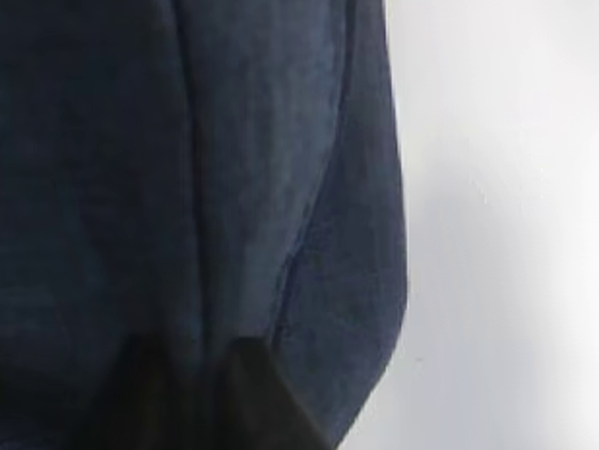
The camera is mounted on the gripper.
Q1. Please compare the spot at pixel (x=427, y=51) and the spot at pixel (x=568, y=398) and say which is nearer to the camera. Reply in plain English.
A1. When the spot at pixel (x=427, y=51) and the spot at pixel (x=568, y=398) are compared by distance to the camera, the closer is the spot at pixel (x=427, y=51).

Q2. what depth is the spot at pixel (x=415, y=338) at
Reply in plain English.
A2. From where the picture was taken, the spot at pixel (x=415, y=338) is about 33.8 cm away.

Q3. Looking at this photo, what's the depth of the spot at pixel (x=559, y=113)? Reply in plain English.
A3. The distance between the lens and the spot at pixel (x=559, y=113) is 33.6 cm.

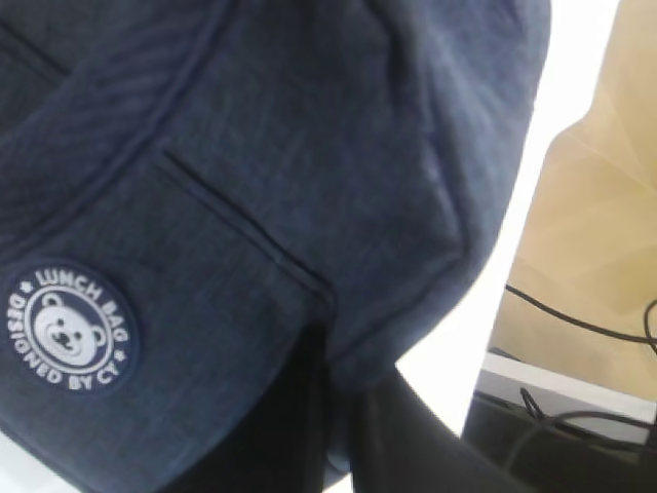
Q4. Please compare the spot at pixel (x=321, y=347) and the spot at pixel (x=249, y=421) and say which is nearer to the camera. Reply in plain English.
A4. When the spot at pixel (x=321, y=347) and the spot at pixel (x=249, y=421) are compared by distance to the camera, the closer is the spot at pixel (x=249, y=421).

Q5. what depth is the spot at pixel (x=399, y=430) at
Reply in plain English.
A5. From where the picture was taken, the spot at pixel (x=399, y=430) is about 7.6 cm away.

Q6. Looking at this photo, what's the depth of the spot at pixel (x=561, y=26)? Reply in plain English.
A6. The distance between the lens and the spot at pixel (x=561, y=26) is 41.6 cm.

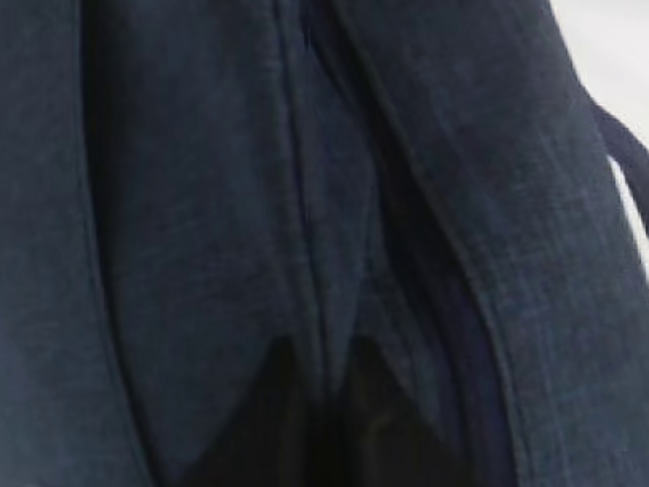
Q7. Please compare the spot at pixel (x=259, y=454) and the spot at pixel (x=638, y=115) and say which is nearer to the camera. Reply in plain English.
A7. When the spot at pixel (x=259, y=454) and the spot at pixel (x=638, y=115) are compared by distance to the camera, the closer is the spot at pixel (x=259, y=454).

Q8. what depth is the spot at pixel (x=349, y=446) at
Reply in plain English.
A8. From where the picture was taken, the spot at pixel (x=349, y=446) is about 9.2 cm away.

Q9. Looking at this photo, what's the depth of the spot at pixel (x=597, y=90)? Reply in plain English.
A9. The distance between the lens and the spot at pixel (x=597, y=90) is 43.7 cm.

